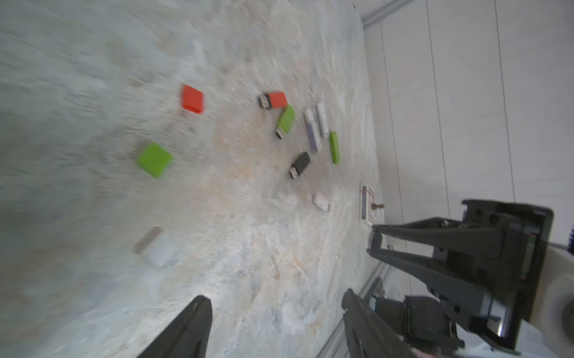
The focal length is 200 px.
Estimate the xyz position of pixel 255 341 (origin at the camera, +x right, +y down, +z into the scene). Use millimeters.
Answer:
(-23, 143, 199)

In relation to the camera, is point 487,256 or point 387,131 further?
point 387,131

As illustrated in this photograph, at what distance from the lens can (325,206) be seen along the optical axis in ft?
1.069

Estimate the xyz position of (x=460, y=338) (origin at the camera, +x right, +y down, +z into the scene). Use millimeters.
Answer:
(312, 242, 342)

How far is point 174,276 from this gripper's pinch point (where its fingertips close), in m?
0.091

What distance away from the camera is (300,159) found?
0.917ft

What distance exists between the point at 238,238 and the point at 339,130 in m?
0.315

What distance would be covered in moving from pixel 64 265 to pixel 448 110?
0.798 metres

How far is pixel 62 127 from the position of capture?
0.108m

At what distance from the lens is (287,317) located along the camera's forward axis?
0.239 metres

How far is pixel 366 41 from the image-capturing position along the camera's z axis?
678 mm

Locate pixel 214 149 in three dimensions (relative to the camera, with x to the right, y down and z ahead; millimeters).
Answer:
(-58, -32, 181)

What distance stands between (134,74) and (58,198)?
86 mm

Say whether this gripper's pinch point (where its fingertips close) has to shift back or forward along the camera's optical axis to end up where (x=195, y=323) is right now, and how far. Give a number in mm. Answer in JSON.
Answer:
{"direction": "back", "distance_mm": 19}

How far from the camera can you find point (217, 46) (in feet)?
0.635

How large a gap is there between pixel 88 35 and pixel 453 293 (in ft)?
0.976

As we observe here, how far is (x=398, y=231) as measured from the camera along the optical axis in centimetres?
17.9

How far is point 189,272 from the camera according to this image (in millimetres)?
154

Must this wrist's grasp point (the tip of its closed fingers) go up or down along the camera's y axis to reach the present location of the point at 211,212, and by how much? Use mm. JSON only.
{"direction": "up", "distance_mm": 30}

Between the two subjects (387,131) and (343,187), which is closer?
(343,187)

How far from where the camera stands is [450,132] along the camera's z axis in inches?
22.58

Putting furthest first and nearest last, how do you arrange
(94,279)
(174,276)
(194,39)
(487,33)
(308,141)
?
(487,33), (308,141), (194,39), (174,276), (94,279)

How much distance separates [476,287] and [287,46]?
32.5cm

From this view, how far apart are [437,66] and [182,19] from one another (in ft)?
2.319

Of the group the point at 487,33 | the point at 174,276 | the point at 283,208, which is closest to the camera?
the point at 174,276

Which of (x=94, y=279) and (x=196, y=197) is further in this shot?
(x=196, y=197)

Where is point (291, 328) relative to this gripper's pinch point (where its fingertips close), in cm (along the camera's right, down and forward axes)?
(1.6, 11.0, 14.8)
